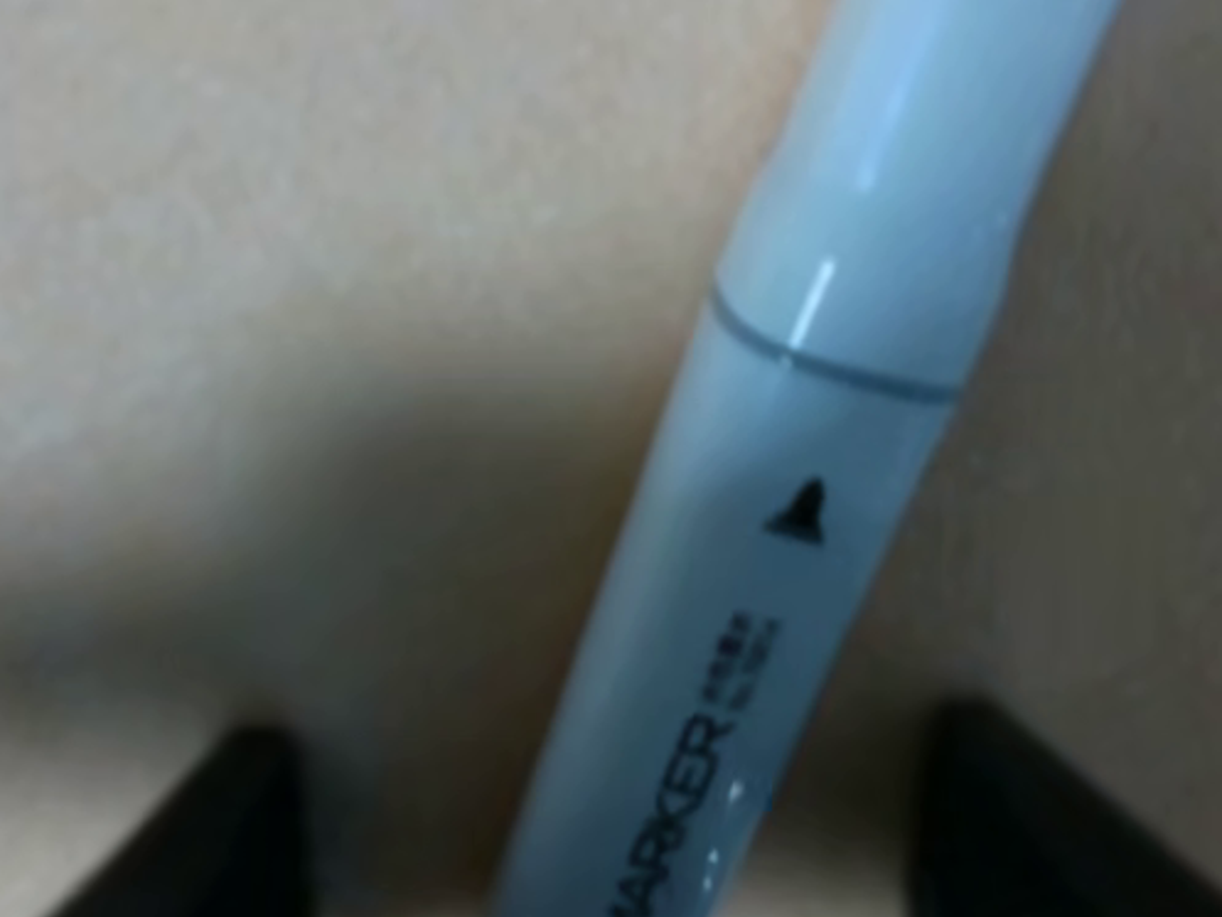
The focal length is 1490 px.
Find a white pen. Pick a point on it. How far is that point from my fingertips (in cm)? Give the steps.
Where the fingertips would meet: at (590, 829), depth ≈ 12.4 cm
White pen: at (861, 279), depth ≈ 8.2 cm
Forward = object depth - fingertip depth = 8.2 - 12.4 = -4.2 cm
Right of the fingertips ≈ 1.4 cm
Down from the fingertips ≈ -4.0 cm
Straight-line distance = √(forward² + right² + down²) = √((-4.2)² + 1.4² + (-4.0)²) = 6.0 cm
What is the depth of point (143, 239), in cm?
9.5
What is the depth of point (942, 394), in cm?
8.6
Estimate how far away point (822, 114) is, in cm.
8.8
